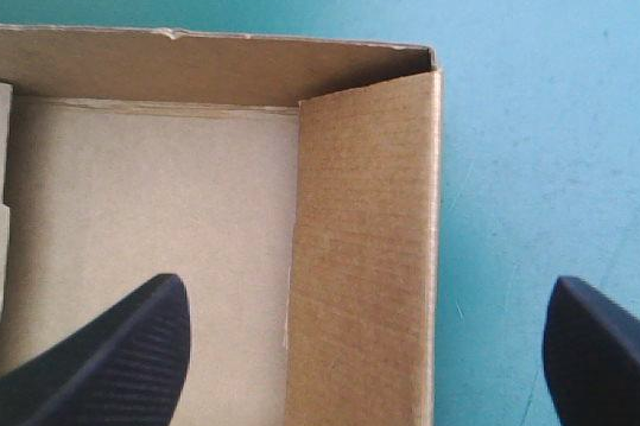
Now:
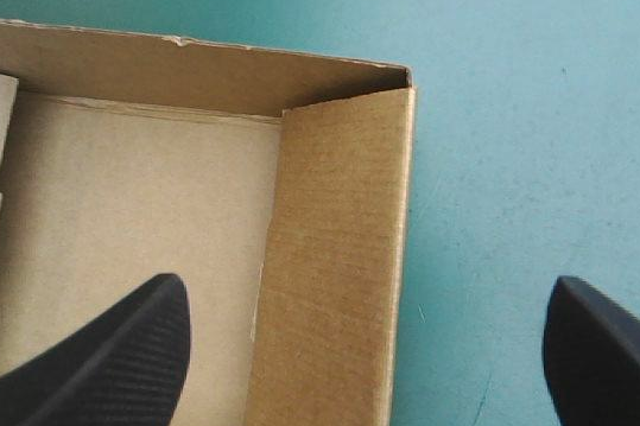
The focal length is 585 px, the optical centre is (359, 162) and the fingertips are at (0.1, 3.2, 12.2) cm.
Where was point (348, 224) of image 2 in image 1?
[375, 227]
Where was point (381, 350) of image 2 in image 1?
[419, 364]
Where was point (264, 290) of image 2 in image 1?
[293, 295]
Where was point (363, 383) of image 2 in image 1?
[402, 399]
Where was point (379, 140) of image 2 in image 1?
[403, 133]
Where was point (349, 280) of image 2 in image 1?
[380, 288]
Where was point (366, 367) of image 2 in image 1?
[404, 381]
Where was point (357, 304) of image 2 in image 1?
[390, 314]
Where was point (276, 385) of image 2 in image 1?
[312, 395]
